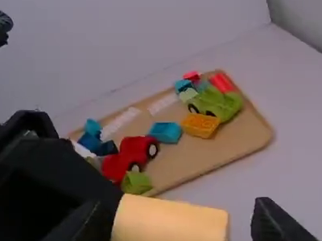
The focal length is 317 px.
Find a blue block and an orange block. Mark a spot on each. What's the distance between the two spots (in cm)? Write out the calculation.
Blue block: pixel (166, 132), depth: about 52.9 cm
Orange block: pixel (200, 125), depth: about 51.4 cm
Offset in the image plane: about 5.7 cm
Depth offset = 52.9 - 51.4 = 1.5 cm
Total distance = sqrt(offset in the image plane^2 + depth offset^2) = sqrt(5.7^2 + 1.5^2) = 5.9 cm
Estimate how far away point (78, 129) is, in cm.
69.6
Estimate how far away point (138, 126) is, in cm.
61.1
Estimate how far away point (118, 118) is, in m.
0.651
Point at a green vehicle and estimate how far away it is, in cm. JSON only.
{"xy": [215, 102], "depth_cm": 54.4}
